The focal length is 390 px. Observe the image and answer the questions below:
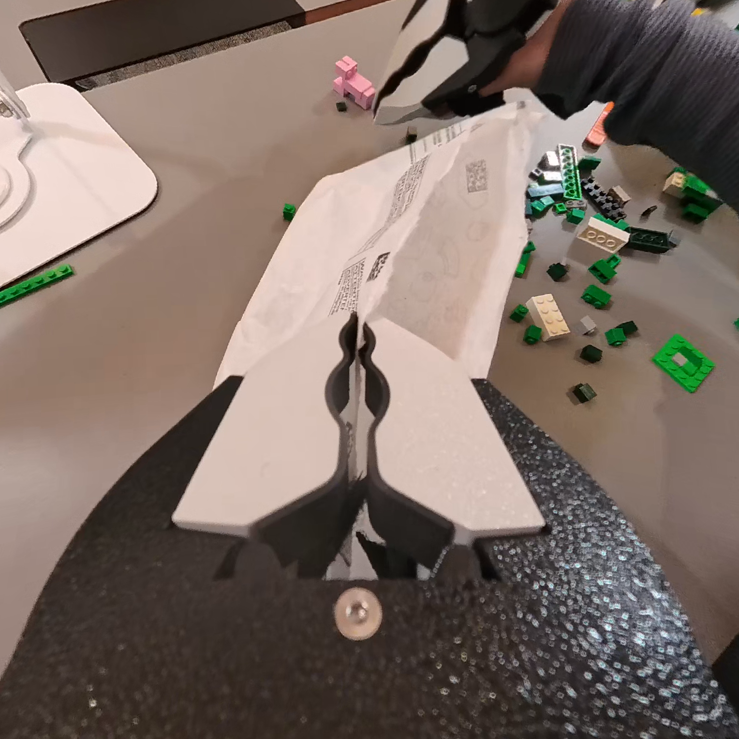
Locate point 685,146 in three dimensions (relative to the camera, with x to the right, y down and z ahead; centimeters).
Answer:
(21.5, -15.3, 26.5)

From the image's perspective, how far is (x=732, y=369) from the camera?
0.973 ft

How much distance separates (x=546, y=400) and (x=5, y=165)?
42.8 cm

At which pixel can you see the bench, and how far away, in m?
(40, 406), 0.229 m

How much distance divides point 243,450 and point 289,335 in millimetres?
143

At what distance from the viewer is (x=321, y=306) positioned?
0.548 feet

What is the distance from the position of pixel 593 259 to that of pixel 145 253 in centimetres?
34.5

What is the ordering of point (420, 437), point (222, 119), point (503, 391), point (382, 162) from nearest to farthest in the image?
point (420, 437) → point (382, 162) → point (503, 391) → point (222, 119)

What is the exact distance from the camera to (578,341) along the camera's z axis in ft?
0.948

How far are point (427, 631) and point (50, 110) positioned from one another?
438 mm

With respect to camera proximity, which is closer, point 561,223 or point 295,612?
point 295,612

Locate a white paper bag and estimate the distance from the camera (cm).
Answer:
(397, 230), 14.1 cm

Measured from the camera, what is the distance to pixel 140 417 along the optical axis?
0.234 metres

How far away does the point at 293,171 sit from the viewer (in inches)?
12.20

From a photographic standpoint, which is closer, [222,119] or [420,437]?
[420,437]

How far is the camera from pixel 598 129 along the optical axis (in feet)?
1.183

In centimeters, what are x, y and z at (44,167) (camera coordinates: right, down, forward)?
(-25.0, -15.5, 27.7)

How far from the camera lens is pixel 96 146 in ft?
0.949

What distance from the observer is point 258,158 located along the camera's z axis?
1.015ft

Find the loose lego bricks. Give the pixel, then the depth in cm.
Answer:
(599,236), 30.9 cm
